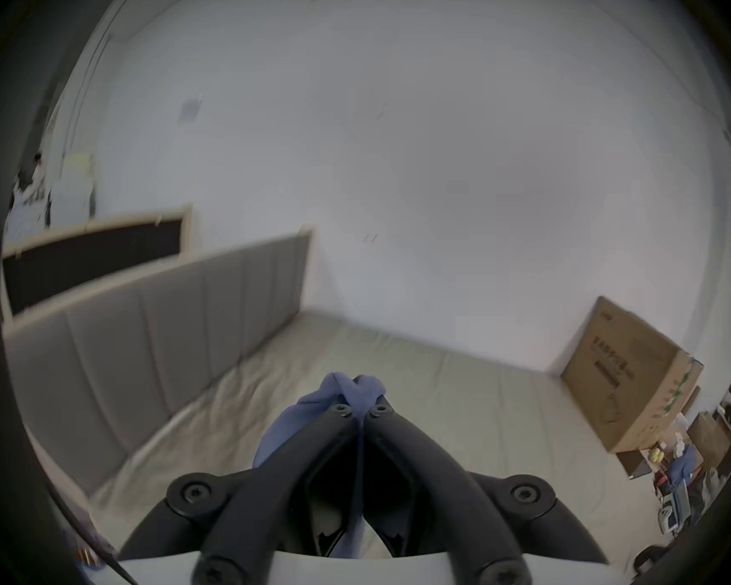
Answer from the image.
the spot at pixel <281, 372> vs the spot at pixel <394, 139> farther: the spot at pixel <394, 139>
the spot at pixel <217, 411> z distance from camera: 49.8 centimeters
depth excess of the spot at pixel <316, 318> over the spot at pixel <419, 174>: 21.3 centimeters
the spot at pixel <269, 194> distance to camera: 107.6 centimeters
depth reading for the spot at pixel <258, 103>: 93.7 centimeters
